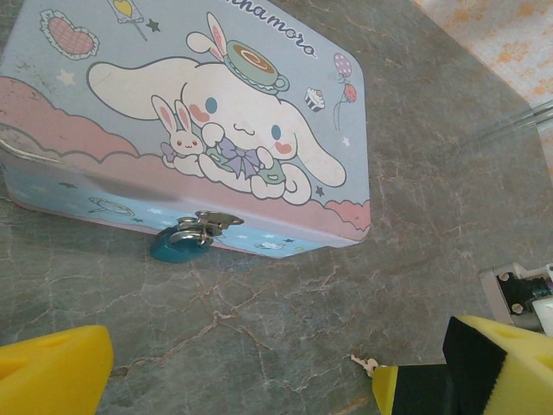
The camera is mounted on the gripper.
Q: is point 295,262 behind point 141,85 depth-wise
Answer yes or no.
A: yes
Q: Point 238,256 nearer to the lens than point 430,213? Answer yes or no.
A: yes
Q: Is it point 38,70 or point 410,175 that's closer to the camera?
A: point 38,70
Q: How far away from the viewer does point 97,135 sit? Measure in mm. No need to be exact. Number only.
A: 119
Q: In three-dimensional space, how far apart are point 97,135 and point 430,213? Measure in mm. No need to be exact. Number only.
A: 343
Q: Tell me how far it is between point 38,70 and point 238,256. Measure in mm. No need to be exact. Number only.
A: 145
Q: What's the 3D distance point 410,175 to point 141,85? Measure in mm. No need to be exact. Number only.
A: 307
